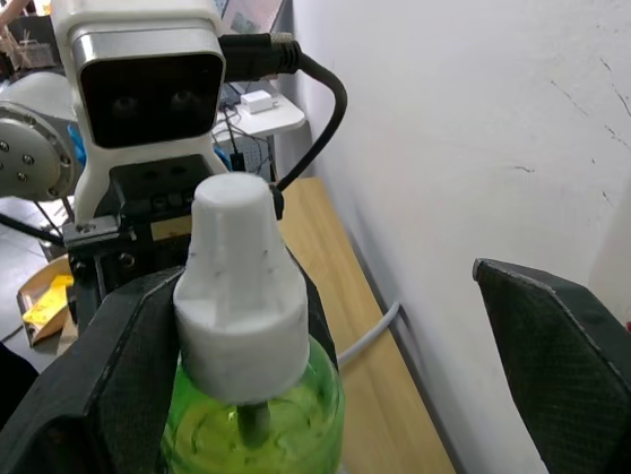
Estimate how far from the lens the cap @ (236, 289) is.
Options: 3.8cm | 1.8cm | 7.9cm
7.9cm
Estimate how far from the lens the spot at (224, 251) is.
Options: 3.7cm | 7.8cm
7.8cm
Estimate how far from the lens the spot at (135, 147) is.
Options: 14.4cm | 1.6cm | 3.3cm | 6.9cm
14.4cm
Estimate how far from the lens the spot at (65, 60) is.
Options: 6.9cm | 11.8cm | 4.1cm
11.8cm
